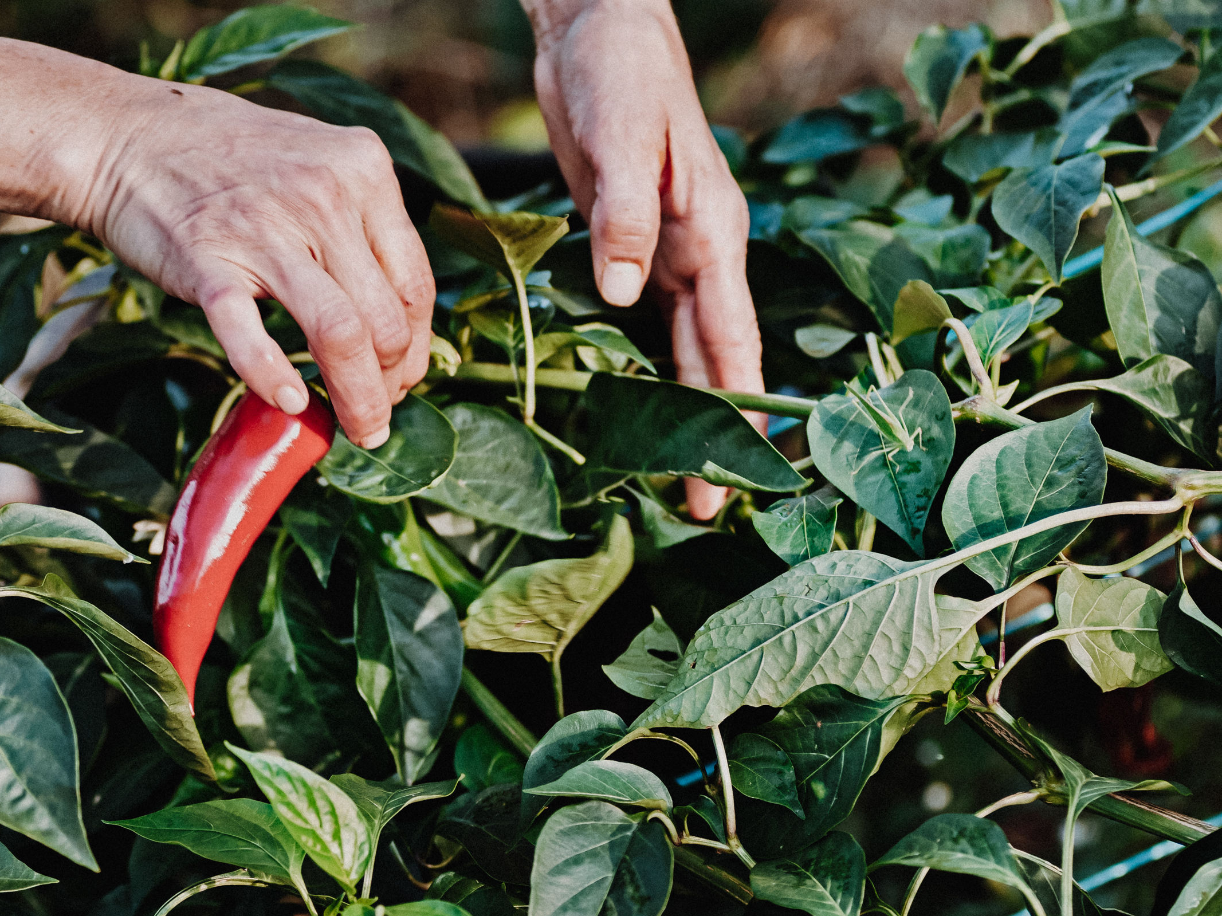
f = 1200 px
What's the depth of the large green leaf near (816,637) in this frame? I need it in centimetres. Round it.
36
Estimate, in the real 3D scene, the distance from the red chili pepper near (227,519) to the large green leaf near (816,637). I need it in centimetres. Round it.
20
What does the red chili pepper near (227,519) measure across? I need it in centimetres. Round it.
3
